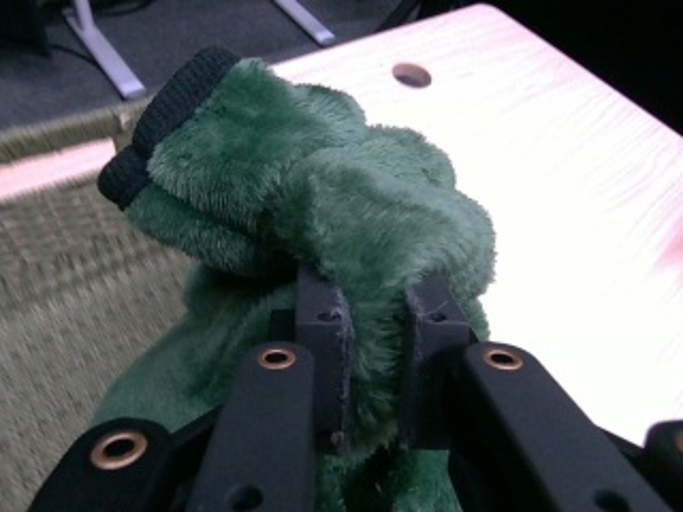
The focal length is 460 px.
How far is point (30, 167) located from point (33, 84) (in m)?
1.252

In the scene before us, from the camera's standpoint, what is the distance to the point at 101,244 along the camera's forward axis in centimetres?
34.8

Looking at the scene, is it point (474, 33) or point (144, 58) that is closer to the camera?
point (474, 33)

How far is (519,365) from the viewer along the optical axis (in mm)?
71

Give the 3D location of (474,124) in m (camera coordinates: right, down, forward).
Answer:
(0.151, -0.149, 0.533)

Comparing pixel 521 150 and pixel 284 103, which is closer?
pixel 284 103

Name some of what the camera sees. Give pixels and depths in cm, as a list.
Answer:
- fluffy dark green fabric (316, 203): 9.6 cm

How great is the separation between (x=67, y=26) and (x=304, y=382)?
1.889 meters

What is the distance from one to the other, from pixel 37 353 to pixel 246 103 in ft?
0.891

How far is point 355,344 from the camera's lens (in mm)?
89

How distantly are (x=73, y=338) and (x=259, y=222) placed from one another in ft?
0.870

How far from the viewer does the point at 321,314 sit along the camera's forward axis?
83 millimetres

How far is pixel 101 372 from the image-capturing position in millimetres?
298

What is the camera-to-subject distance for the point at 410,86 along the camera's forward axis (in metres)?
0.550

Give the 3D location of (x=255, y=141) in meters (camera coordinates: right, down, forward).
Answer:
(-0.021, -0.027, 0.109)

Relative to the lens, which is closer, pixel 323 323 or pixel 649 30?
pixel 323 323

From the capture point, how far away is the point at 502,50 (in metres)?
0.635

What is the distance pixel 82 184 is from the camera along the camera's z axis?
12.00 inches
